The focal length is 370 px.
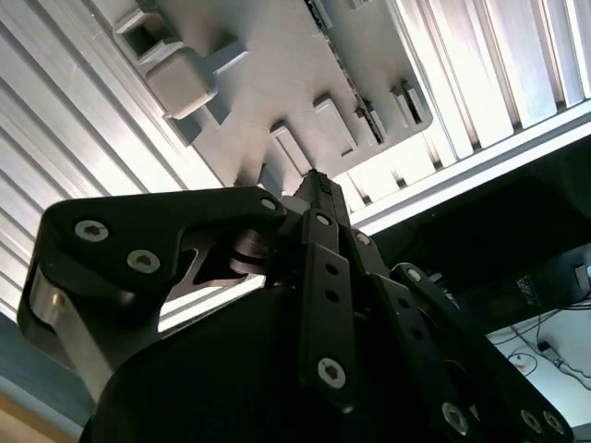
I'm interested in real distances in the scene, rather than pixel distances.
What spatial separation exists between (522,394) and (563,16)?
336mm

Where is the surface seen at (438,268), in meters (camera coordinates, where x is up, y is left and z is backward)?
(-0.160, -0.464, -1.179)

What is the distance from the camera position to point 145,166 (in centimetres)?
37.6

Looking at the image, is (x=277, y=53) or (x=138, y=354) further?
(x=277, y=53)

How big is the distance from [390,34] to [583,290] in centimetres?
110.5

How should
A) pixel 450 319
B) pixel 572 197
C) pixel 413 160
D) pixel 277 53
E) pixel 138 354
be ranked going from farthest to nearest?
pixel 572 197 → pixel 413 160 → pixel 277 53 → pixel 450 319 → pixel 138 354

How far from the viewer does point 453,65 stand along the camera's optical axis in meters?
0.317

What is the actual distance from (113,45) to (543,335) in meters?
1.789

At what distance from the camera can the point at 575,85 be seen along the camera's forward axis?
12.72 inches

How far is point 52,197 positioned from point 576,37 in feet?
1.724

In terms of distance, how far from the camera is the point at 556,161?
3.869ft

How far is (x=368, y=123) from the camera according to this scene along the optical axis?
31.8cm

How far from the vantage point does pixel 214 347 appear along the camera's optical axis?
6.9cm

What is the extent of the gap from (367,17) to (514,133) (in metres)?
0.181

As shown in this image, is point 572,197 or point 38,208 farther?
point 572,197

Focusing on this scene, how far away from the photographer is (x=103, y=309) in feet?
0.240

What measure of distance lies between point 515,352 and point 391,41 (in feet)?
5.477

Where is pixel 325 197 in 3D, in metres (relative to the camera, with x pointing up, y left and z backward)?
(0.009, -0.013, -0.150)

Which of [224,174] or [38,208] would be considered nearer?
[224,174]

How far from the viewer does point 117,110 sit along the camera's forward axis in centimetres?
34.7

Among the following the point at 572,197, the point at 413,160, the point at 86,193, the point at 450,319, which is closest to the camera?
the point at 450,319

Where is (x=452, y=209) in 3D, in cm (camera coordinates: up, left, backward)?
(3.1, -56.0, -129.6)

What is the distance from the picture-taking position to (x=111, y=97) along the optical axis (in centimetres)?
34.1
